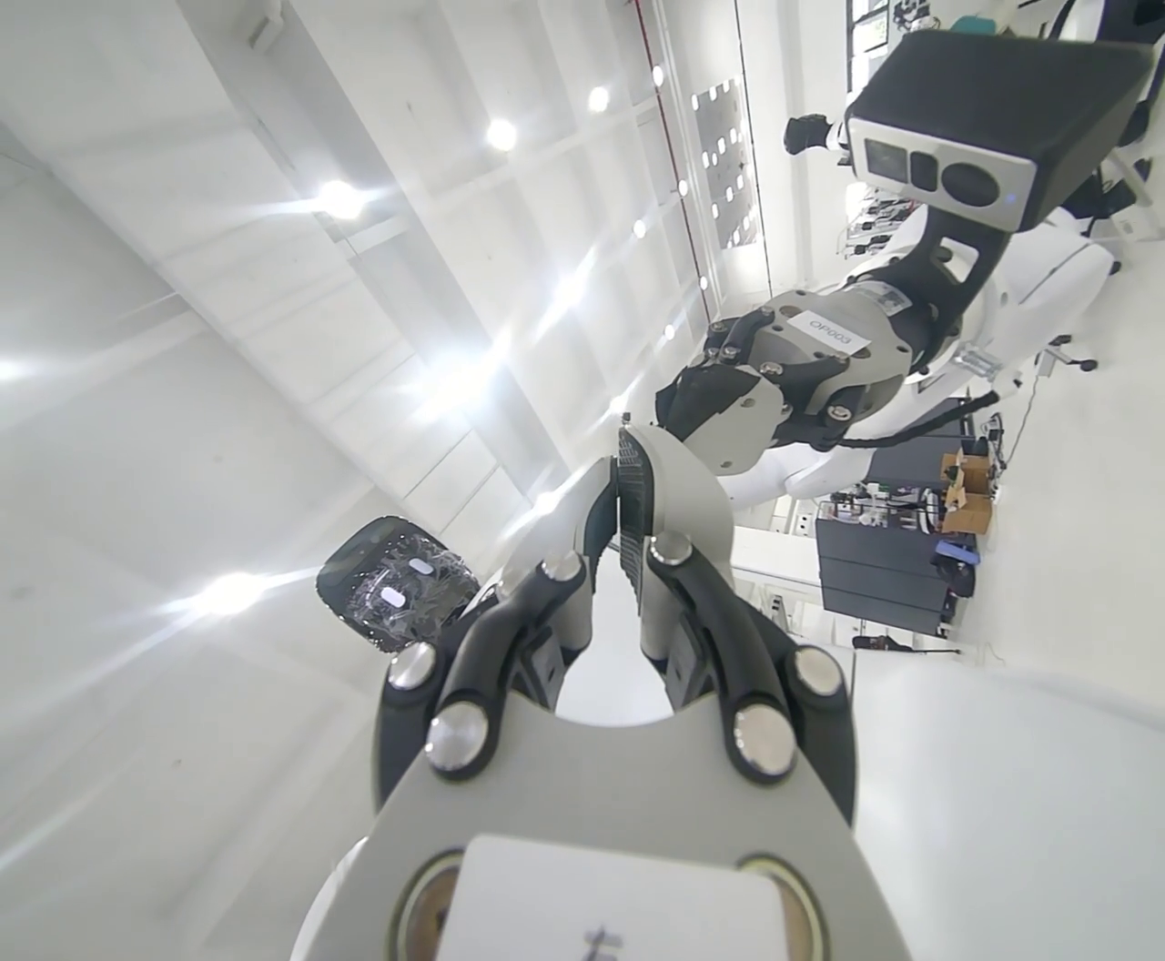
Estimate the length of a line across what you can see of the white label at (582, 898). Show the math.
Physical size ≈ 3.7 cm
Opposite edges: (454, 898), (779, 898)
Size in pixels = 779 - 454 = 325 px
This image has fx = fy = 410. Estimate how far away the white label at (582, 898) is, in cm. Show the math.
Distance = focal length * physical size / size in pixels = 410 * 3.7 / 325 = 4.7 cm
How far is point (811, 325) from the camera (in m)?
0.202
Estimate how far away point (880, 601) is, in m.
4.547
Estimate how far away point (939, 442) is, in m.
4.024
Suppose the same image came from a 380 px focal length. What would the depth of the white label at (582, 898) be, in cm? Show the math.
Distance = focal length * physical size / size in pixels = 380 * 3.7 / 325 = 4.3 cm
